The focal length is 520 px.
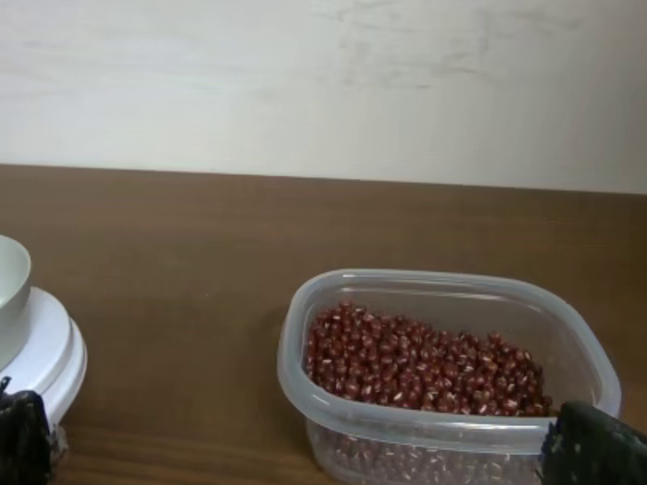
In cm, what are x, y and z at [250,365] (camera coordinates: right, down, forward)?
(-4.9, 8.3, 35.0)

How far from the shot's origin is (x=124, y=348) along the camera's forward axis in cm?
35.8

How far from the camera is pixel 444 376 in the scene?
11.08 inches

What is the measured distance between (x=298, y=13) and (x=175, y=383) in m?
0.393

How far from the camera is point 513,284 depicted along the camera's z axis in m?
0.311

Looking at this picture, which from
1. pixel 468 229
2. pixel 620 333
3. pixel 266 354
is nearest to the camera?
pixel 266 354

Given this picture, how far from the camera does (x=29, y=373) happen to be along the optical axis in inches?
11.12

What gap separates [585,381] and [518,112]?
389 mm

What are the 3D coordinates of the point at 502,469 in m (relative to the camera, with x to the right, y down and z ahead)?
(0.085, 0.108, 0.252)

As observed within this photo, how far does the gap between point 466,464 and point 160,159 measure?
0.502 metres

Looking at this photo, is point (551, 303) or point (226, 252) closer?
point (551, 303)

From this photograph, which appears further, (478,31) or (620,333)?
(478,31)

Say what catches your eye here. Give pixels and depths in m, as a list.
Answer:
- pale wall [197, 42]: 0.555 m

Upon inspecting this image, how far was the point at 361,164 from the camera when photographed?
615mm

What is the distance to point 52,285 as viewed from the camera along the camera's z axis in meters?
0.418

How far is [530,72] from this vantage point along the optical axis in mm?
554

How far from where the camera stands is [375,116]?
58.6cm

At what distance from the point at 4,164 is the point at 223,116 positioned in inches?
11.49
